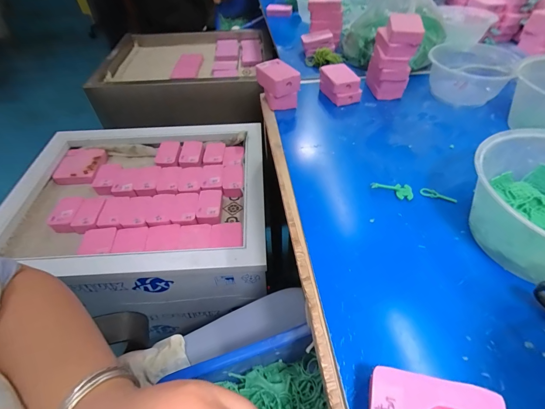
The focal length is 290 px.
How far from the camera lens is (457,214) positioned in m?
0.32

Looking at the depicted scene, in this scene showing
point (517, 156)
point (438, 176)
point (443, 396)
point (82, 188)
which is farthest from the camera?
point (82, 188)

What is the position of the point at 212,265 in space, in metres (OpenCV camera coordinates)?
(-0.096, 0.097, 0.462)

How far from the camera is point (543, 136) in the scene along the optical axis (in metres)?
0.30

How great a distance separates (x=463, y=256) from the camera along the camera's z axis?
288 millimetres

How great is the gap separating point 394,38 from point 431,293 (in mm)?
362

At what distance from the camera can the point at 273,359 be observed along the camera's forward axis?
32.5cm

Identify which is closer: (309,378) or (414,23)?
(309,378)

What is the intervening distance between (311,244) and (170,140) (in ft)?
1.75

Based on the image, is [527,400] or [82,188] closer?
[527,400]

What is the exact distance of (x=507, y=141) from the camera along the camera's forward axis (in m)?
0.30

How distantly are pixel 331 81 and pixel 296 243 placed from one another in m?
0.30

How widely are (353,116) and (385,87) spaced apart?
0.08 meters

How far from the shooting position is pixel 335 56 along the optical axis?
23.28 inches

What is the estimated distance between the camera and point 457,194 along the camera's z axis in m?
0.35

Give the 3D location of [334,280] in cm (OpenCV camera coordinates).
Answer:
(5.9, 7.1, 27.4)

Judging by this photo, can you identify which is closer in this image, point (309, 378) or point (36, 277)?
point (36, 277)

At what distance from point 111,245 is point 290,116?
39.3 centimetres

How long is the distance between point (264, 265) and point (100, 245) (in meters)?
0.31

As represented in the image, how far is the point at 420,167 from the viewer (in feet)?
1.25

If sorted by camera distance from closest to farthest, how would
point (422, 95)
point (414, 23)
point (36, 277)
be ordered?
point (36, 277), point (414, 23), point (422, 95)

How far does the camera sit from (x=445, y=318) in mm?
248

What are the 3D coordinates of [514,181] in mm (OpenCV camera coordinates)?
(268, -25, 322)
